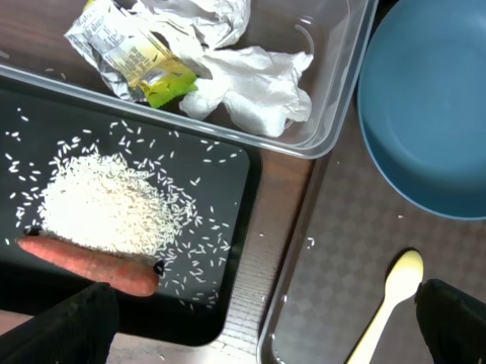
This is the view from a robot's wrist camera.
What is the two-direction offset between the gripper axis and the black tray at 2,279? Left by 24.6 centimeters; down by 14.4 centimeters.
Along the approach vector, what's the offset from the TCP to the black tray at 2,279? Approximately 16.2 centimeters.
